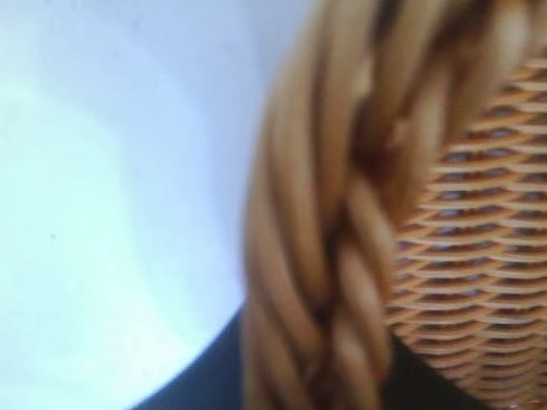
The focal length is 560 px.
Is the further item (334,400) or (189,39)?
(189,39)

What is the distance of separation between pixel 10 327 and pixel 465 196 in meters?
0.127

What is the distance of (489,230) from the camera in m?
0.148

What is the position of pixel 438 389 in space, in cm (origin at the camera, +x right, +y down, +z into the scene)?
(2.2, 2.5, 7.4)

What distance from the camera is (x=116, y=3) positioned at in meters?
0.129

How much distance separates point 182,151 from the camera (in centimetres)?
14.5

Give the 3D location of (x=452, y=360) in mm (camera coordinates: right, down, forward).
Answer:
(53, 46, 166)

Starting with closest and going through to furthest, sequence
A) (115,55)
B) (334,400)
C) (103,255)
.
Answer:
(334,400) < (115,55) < (103,255)

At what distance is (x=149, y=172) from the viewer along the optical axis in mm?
147

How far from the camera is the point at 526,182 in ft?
0.467

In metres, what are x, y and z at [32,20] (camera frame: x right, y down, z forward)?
(-0.053, -0.041, 0.128)

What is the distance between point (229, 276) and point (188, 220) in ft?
0.070

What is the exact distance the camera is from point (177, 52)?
135 millimetres

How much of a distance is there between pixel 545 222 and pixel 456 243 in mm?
24

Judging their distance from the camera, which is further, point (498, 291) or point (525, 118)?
point (498, 291)

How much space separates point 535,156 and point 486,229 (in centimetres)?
2.3

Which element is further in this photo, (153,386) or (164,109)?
(153,386)

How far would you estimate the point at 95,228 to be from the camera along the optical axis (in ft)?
0.496

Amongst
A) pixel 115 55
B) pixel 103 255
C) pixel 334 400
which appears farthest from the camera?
pixel 103 255

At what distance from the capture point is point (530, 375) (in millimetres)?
174

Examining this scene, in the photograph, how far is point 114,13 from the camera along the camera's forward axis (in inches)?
5.11

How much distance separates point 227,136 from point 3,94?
5.2 centimetres
